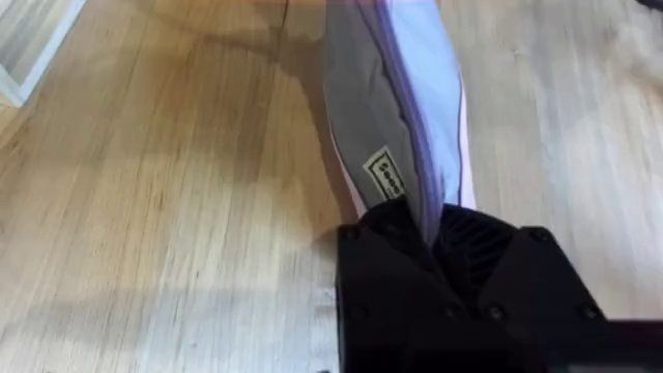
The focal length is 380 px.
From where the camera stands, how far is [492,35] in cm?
35.0

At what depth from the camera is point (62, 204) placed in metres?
0.214

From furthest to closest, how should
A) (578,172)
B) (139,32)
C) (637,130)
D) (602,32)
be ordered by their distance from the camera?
1. (602,32)
2. (637,130)
3. (578,172)
4. (139,32)

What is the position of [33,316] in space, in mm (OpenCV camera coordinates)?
(-152, 65, 194)

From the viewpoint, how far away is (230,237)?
0.232 m

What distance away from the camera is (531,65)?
350 millimetres

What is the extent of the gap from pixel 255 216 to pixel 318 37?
0.154 m

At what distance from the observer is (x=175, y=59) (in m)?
0.261

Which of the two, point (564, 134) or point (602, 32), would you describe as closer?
point (564, 134)

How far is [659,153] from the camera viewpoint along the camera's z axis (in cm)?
35.4

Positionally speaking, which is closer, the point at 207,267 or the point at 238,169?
the point at 207,267

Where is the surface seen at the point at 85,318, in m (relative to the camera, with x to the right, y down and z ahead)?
(-0.128, 0.068, 0.199)

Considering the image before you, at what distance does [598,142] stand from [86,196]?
0.404m

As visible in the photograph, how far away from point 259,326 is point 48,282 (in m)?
0.114

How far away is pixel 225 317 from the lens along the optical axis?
0.710 feet

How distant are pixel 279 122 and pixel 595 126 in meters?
0.290

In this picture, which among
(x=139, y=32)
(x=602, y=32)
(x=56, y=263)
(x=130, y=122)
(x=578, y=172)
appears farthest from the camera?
(x=602, y=32)

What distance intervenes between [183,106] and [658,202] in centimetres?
40.1

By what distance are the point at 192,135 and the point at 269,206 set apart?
6.9 centimetres

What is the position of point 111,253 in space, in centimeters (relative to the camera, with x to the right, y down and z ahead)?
(-12.2, 3.5, 21.2)

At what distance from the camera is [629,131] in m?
0.354

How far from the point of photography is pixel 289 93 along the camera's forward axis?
0.904 feet
